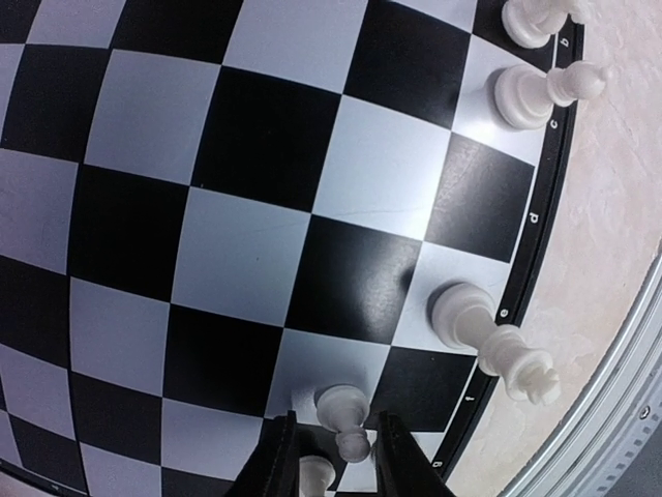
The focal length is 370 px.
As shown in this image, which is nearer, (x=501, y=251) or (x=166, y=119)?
(x=166, y=119)

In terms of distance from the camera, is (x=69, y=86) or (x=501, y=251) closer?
(x=69, y=86)

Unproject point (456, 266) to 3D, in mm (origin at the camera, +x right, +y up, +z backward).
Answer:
(36, -5, -102)

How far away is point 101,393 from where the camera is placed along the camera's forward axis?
0.093 m

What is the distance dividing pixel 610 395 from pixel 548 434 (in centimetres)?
4.7

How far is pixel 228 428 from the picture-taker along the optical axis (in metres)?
0.102

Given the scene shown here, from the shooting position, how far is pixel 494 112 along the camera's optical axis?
0.094 metres

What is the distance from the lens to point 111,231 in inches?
3.32

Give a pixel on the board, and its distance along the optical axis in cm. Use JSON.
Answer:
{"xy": [260, 136], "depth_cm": 8.6}

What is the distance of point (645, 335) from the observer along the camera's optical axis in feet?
0.494

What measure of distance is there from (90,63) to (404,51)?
8.5 cm

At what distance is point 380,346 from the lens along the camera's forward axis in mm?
103

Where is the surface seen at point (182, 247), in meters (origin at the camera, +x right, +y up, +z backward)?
(-0.038, 0.000, -0.089)

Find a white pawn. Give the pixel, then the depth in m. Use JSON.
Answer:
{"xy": [347, 415], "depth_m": 0.094}

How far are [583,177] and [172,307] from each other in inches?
6.11

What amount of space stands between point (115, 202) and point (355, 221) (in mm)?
63

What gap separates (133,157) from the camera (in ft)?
0.269

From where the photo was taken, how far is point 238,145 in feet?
0.281
